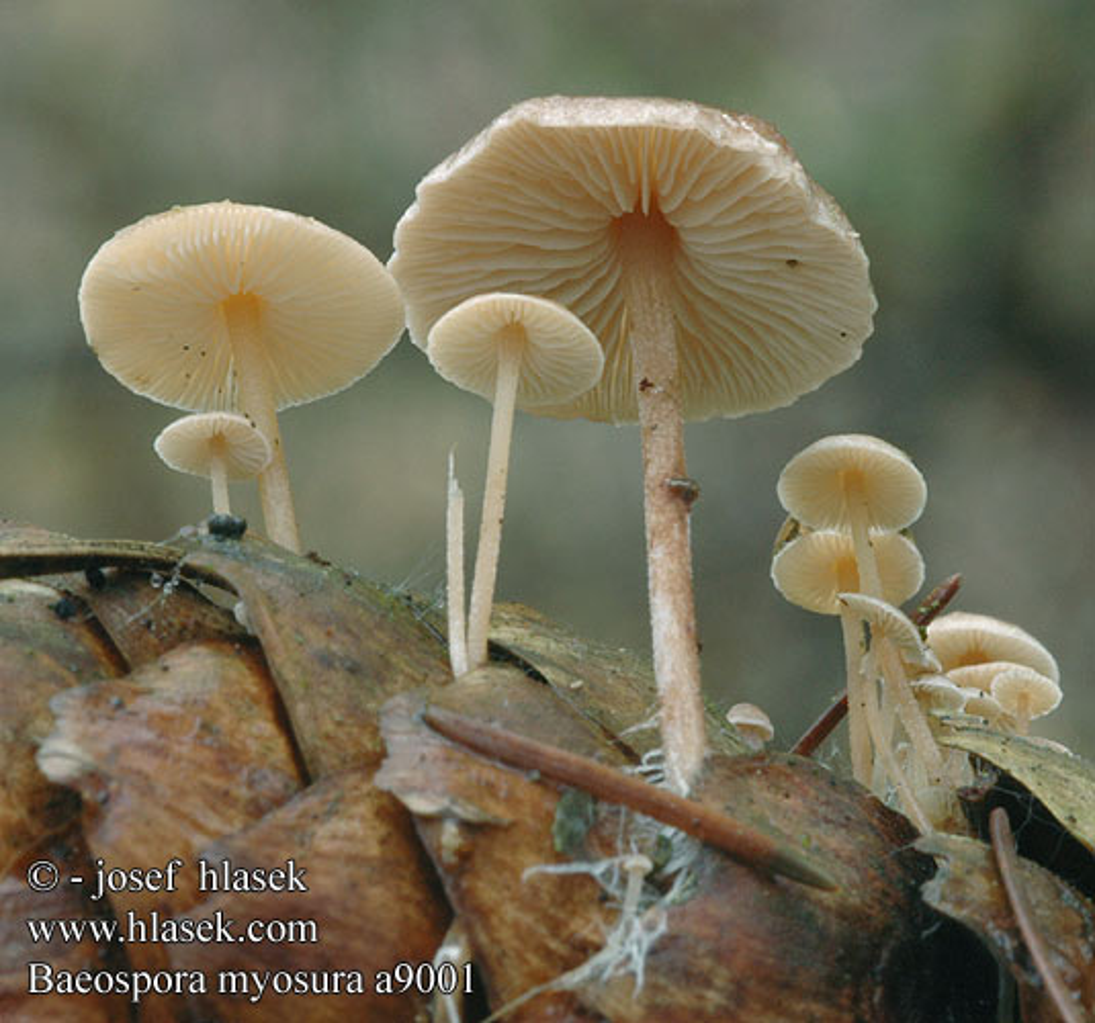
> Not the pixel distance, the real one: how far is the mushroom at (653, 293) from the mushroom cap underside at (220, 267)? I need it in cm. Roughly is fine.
Approximately 2 centimetres
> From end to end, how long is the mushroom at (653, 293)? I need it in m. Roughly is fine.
Approximately 0.03 metres
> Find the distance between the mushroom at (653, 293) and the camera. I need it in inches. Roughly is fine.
Approximately 3 inches
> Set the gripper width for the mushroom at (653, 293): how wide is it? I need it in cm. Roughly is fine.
Approximately 2 centimetres
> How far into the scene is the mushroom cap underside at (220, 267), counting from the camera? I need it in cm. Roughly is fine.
Approximately 7 centimetres
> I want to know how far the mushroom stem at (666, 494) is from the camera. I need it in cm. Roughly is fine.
Approximately 6 centimetres
